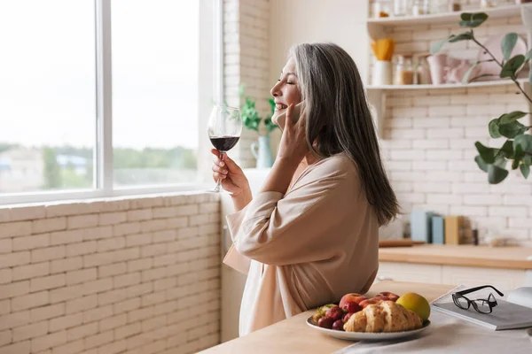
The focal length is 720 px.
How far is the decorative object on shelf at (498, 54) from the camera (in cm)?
449.6
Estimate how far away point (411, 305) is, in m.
1.78
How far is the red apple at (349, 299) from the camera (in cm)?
185.1
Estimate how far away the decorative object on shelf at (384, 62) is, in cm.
466.4
